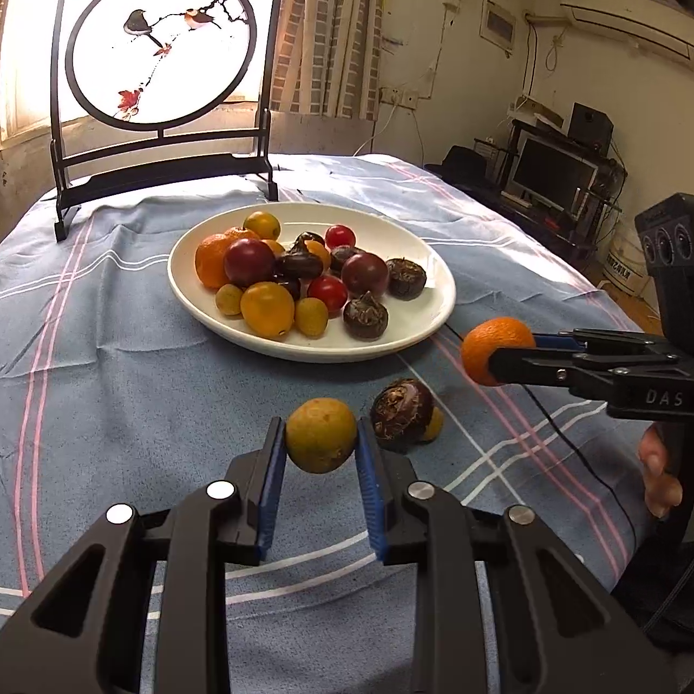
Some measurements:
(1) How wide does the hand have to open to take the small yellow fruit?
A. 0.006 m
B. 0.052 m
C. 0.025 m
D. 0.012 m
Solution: C.
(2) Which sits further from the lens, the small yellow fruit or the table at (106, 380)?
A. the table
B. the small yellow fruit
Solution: A.
